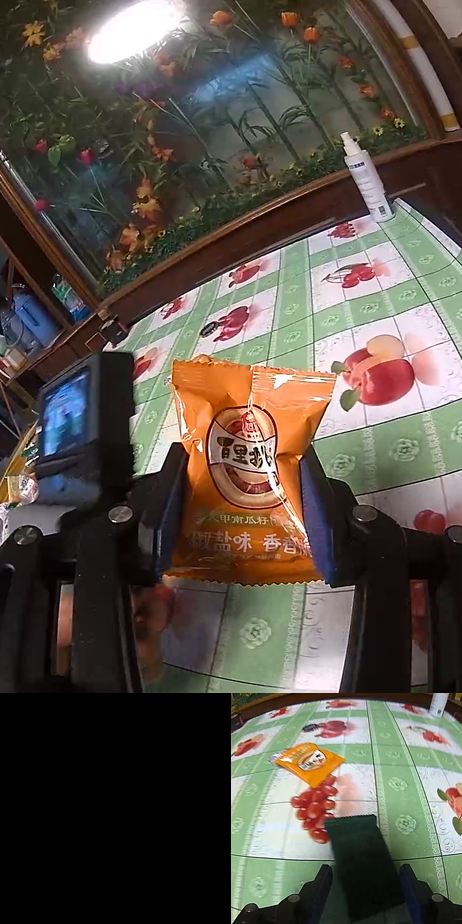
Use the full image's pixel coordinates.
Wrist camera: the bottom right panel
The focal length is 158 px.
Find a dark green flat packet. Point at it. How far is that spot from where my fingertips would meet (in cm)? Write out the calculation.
Where the fingertips would meet: at (365, 867), depth: about 13.1 cm
Dark green flat packet: at (364, 866), depth: about 13.5 cm
Forward = object depth - fingertip depth = 13.5 - 13.1 = 0.4 cm
Right of the fingertips: about -0.1 cm
Down from the fingertips: about 0.0 cm
Total distance = sqrt(forward^2 + right^2 + down^2) = sqrt(0.4^2 + (-0.1)^2 + 0.0^2) = 0.4 cm
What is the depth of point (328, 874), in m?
0.10
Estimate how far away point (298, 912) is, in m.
0.07
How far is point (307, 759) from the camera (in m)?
0.19
